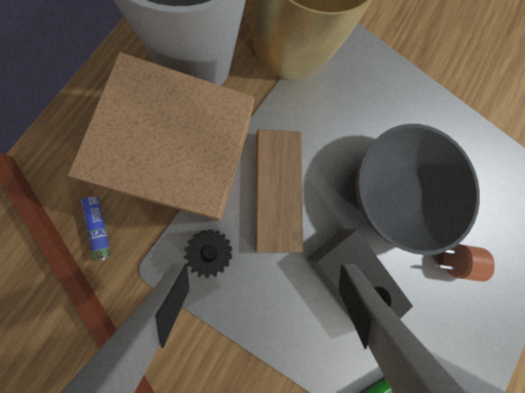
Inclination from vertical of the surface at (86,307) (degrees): 89°
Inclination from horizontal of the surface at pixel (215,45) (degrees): 82°
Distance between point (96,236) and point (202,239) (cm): 7 centimetres
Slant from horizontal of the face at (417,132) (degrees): 74°
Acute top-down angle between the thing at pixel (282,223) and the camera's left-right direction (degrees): 89°
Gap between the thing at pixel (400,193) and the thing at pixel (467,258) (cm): 1 centimetre
